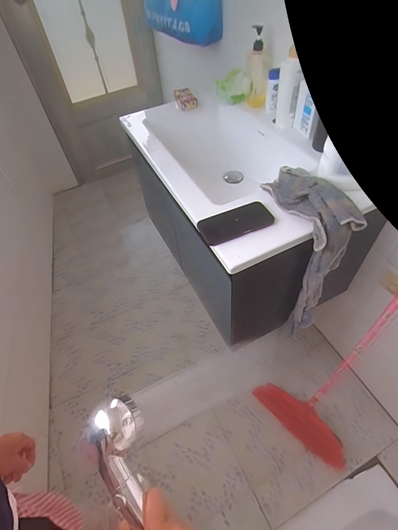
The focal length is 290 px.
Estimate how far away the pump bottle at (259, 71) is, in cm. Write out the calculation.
Opposite edges: (259, 24), (257, 108)
Actual size ≈ 26.7 cm
Size in the image = sqrt((259 - 257)^2 + (108 - 24)^2) = 84 px
Distance = focal length * actual size / size in the image = 290 * 26.7 / 84 = 92.2 cm
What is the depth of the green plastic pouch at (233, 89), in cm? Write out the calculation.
Opposite edges: (215, 86), (251, 86)
Actual size ≈ 12.5 cm
Size in the image = 251 - 215 = 36 px
Distance = focal length * actual size / size in the image = 290 * 12.5 / 36 = 100.7 cm
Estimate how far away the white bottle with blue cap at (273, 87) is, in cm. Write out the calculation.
Opposite edges: (274, 67), (270, 113)
Actual size ≈ 14.0 cm
Size in the image = sqrt((274 - 270)^2 + (113 - 67)^2) = 46 px
Distance = focal length * actual size / size in the image = 290 * 14.0 / 46 = 88.3 cm
